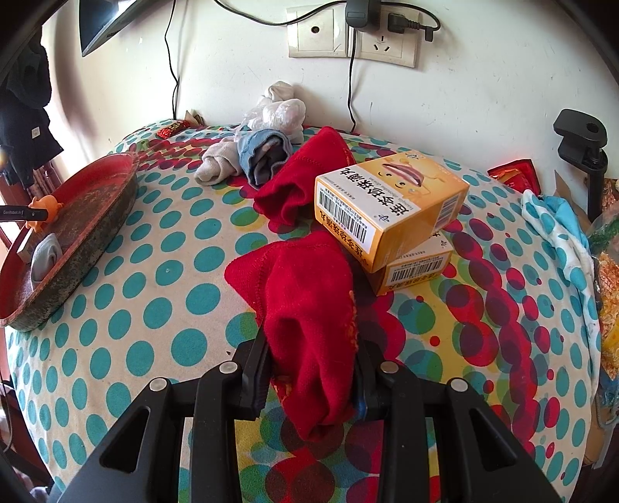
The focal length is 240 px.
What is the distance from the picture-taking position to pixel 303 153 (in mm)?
179

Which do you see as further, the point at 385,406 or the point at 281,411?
the point at 281,411

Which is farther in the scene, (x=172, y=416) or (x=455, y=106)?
(x=455, y=106)

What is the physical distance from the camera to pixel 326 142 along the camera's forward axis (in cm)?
18.8

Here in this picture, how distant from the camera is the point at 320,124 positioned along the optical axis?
12.60 inches

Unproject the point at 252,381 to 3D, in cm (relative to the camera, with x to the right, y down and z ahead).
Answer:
(-1.9, 3.8, 7.2)

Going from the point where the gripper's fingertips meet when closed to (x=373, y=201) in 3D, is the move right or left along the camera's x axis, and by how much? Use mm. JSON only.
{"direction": "right", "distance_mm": 33}

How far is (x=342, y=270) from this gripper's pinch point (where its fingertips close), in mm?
46

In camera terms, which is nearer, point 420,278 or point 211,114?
point 420,278

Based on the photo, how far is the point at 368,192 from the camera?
122mm

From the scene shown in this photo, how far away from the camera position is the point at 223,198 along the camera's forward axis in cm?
22.8

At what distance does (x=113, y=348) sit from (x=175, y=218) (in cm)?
14.1

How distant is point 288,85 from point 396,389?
382 mm

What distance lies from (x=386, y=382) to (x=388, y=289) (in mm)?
85

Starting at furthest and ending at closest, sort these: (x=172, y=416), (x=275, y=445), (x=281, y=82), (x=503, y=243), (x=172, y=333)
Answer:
(x=281, y=82), (x=503, y=243), (x=172, y=333), (x=275, y=445), (x=172, y=416)

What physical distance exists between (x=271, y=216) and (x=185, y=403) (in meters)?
0.162

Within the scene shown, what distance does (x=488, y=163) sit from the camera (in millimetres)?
260

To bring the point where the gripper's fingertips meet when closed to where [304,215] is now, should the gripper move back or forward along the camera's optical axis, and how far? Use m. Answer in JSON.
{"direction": "forward", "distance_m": 0.072}

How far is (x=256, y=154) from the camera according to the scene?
8.02 inches

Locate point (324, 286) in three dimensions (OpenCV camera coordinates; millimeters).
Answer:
(7, 7, 95)

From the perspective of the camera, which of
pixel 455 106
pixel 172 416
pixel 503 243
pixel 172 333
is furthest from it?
pixel 455 106

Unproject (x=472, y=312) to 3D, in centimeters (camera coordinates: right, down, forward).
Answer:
(11.7, 3.1, 13.6)

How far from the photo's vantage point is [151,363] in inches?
4.78

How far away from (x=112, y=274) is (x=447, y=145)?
0.448 metres

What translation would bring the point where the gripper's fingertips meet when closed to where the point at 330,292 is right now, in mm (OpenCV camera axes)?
(8, -27, -36)

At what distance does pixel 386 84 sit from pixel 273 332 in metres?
0.337

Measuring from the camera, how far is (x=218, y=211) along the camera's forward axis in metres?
0.215
